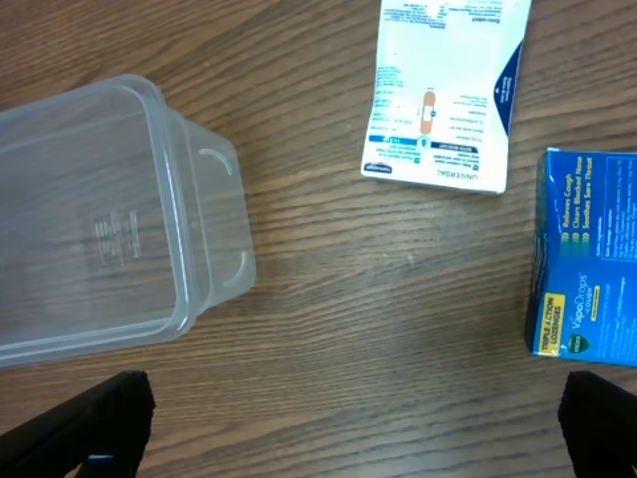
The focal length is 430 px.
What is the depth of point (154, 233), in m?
0.322
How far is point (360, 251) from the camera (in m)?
0.286
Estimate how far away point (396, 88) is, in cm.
23.9
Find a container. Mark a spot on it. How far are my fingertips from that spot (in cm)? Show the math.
Where the fingertips would meet: pixel (349, 395), depth ≈ 9.5 cm
Container: pixel (90, 234), depth ≈ 33.6 cm
Forward = object depth − fingertip depth = 33.6 − 9.5 = 24.1 cm
Right of the fingertips ≈ -20.3 cm
Down from the fingertips ≈ -3.7 cm
Straight-line distance = √(forward² + right² + down²) = √(24.1² + (-20.3)² + (-3.7)²) = 31.7 cm
